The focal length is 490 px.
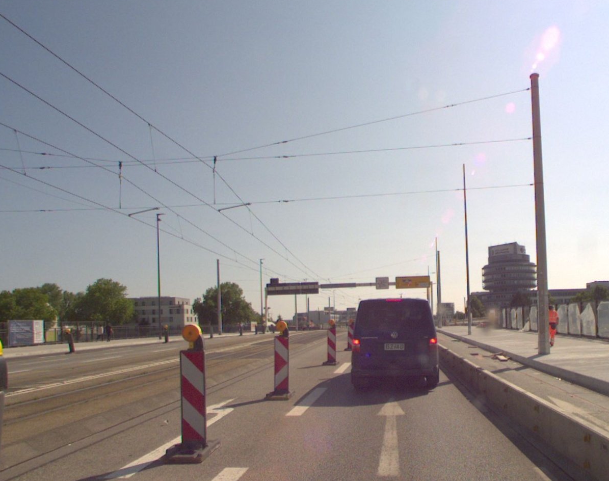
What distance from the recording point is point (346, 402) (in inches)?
341

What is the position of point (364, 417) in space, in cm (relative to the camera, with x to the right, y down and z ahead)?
(91, 264, 722)

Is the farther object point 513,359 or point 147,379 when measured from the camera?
point 513,359

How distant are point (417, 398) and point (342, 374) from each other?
175 inches

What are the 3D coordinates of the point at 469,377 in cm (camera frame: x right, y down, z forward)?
(359, 290, 1001)

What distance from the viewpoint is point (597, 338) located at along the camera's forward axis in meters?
21.0

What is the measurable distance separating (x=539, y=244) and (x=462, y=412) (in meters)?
10.8

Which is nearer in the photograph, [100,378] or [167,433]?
[167,433]

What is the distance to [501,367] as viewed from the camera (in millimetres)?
13856

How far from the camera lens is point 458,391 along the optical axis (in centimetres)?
947

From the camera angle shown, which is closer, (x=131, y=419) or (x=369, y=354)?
(x=131, y=419)

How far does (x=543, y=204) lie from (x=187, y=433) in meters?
14.7

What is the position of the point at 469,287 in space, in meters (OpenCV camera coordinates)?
(11.74, 3.15, 33.55)

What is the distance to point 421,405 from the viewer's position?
7.97m

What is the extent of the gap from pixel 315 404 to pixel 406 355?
85.2 inches

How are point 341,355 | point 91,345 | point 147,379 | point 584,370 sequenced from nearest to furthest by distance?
point 584,370 < point 147,379 < point 341,355 < point 91,345

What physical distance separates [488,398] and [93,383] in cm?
871

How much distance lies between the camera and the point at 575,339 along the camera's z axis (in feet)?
69.1

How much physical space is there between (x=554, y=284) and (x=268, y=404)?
11474mm

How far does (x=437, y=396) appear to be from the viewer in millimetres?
8982

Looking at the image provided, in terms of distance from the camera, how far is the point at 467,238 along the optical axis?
3426 centimetres

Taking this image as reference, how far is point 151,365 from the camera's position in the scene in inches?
613

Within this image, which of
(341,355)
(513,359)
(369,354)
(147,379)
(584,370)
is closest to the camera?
(369,354)
